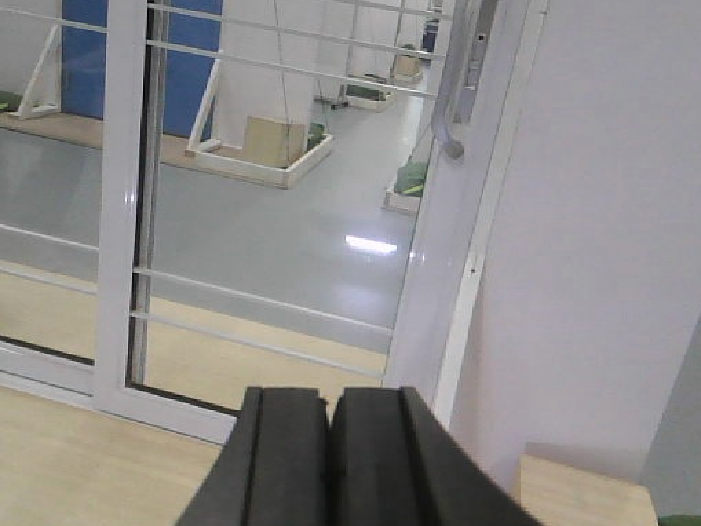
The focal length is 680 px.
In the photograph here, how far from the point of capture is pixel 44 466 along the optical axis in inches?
54.20

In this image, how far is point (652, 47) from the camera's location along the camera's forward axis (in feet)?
3.686

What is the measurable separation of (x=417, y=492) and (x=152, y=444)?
5.004 ft

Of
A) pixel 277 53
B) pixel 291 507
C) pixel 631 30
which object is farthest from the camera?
pixel 277 53

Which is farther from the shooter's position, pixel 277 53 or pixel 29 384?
pixel 29 384

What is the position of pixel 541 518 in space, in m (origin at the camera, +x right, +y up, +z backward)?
(0.318, -0.427, -1.163)

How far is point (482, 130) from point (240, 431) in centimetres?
117.2

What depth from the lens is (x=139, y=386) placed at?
61.08 inches

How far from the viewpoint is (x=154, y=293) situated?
1.466 metres

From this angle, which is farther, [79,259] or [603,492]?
[79,259]

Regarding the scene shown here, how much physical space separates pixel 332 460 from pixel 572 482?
4.282 ft

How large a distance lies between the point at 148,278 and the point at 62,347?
1.080 feet

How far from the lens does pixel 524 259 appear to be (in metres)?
1.270

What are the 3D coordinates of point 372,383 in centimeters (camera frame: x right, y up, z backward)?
(4.4, -24.8, -140.7)

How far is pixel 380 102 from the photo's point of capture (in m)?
1.253

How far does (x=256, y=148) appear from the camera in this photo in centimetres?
132.9

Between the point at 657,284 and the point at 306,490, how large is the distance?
4.160ft

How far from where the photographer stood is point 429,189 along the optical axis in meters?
1.268

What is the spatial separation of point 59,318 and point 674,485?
151.9cm

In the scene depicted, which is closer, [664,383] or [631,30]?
[631,30]

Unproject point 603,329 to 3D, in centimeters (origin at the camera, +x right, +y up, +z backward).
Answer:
(46.3, -12.3, -127.6)

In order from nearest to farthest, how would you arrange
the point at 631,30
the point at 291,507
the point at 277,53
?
1. the point at 291,507
2. the point at 631,30
3. the point at 277,53

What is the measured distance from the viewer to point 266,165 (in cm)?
133.7
